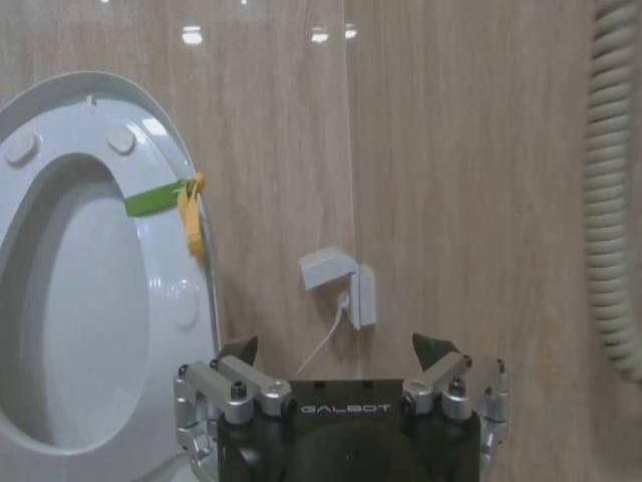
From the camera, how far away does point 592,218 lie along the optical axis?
25.5 centimetres

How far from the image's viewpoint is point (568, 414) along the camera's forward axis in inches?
11.21

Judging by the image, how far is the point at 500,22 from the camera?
0.35 m

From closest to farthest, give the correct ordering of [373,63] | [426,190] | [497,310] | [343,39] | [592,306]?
[592,306] < [497,310] < [426,190] < [373,63] < [343,39]

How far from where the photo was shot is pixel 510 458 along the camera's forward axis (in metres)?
0.36

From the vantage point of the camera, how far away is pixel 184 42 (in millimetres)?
758

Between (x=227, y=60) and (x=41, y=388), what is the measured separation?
0.60 m

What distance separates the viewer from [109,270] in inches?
19.40

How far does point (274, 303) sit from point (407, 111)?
451mm

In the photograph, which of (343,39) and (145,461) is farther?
(343,39)

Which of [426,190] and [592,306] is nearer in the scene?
[592,306]

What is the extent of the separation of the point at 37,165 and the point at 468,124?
593 millimetres

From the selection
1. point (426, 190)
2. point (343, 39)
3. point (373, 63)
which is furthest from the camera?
point (343, 39)

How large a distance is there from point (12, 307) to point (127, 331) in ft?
0.47

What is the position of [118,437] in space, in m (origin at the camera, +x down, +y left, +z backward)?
(0.177, 0.251, -0.396)

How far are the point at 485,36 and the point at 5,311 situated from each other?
2.194 feet

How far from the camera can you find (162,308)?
16.56 inches

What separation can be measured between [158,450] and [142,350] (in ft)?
0.42

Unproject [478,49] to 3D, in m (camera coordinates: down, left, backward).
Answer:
(-0.173, -0.184, -0.383)

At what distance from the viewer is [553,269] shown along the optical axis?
0.29 m

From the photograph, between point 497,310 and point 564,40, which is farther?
point 497,310

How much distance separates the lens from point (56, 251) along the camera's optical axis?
18.97 inches

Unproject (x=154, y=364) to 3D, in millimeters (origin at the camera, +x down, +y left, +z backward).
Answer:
(112, 212, -408)
